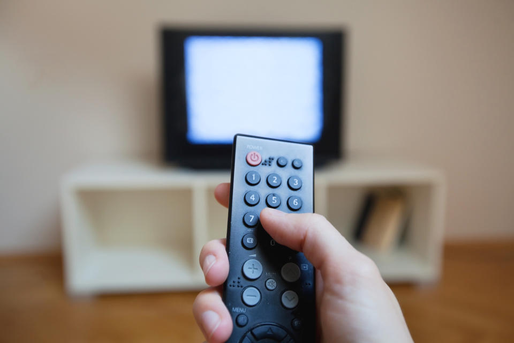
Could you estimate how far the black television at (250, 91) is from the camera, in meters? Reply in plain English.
That's 1.48 meters.
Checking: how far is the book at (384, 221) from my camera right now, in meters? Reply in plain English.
It's about 1.59 meters away.
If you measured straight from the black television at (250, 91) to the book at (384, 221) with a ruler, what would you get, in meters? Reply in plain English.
Best guess: 0.60 meters.
